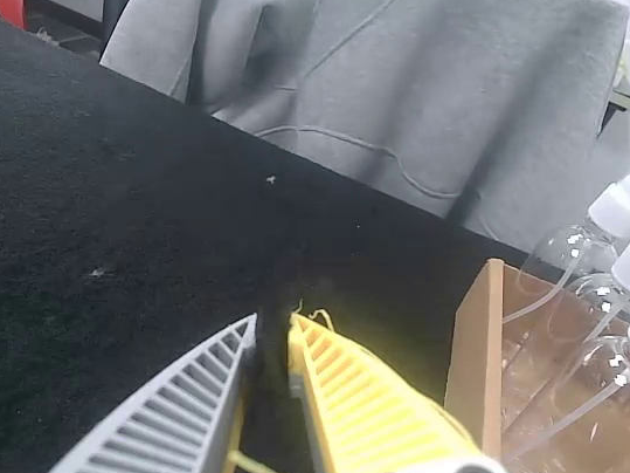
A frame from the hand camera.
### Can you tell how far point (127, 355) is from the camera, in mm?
Somewhere near 247 mm.

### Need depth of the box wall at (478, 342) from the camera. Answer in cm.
The depth is 25.4 cm.

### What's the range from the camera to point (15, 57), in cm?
Roughly 42.0 cm.

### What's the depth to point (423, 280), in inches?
Roughly 14.4 in.

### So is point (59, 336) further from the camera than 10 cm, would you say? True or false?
True

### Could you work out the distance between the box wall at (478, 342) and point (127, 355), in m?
Close to 0.164 m.

